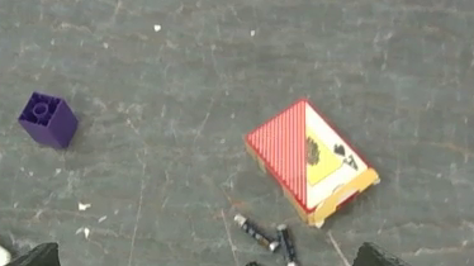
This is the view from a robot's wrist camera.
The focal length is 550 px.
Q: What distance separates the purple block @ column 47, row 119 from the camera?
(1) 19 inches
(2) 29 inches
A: 1
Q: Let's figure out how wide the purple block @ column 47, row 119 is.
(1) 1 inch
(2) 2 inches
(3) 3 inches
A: 2
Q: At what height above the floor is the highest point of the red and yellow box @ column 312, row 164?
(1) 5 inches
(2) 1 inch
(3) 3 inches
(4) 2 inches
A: 2
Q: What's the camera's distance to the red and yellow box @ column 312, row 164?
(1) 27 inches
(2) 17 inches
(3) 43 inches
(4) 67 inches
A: 2
